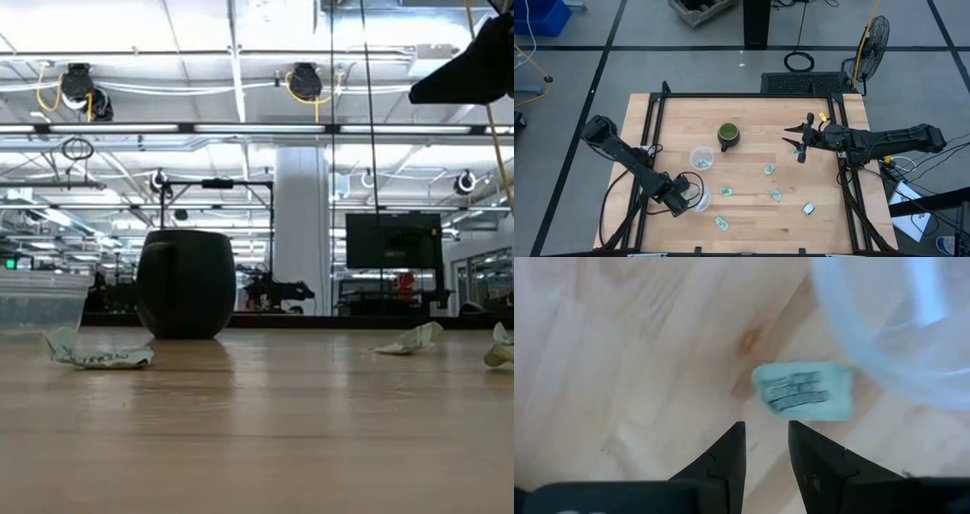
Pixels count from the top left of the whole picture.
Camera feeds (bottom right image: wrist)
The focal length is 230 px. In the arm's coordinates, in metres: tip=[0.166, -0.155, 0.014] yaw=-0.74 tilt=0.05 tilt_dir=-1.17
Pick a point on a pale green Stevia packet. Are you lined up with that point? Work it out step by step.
Pale green Stevia packet: at (803, 390)
Spot straight below the gripper: (760, 409)
Offset right in the picture: about 0.022 m
Offset up in the picture: about 0.012 m
Picture right, in the arm's axes = (cos(yaw), sin(yaw)) = (cos(-0.74), sin(-0.74)) = (0.738, -0.674)
Picture up, in the arm's axes = (-sin(yaw), cos(yaw)) = (0.674, 0.738)
Move = offset right * picture right + offset up * picture up = 0.022 * (0.738, -0.674) + 0.012 * (0.674, 0.738) = (0.024, -0.006) m
Target = tip + move = (0.166, -0.155) + (0.024, -0.006) = (0.190, -0.161) m
Length of the move = sqrt(0.024^2 + (-0.006)^2) = 0.025 m
Lined up (within 0.02 m)? 0.025 >= 0.02, so no
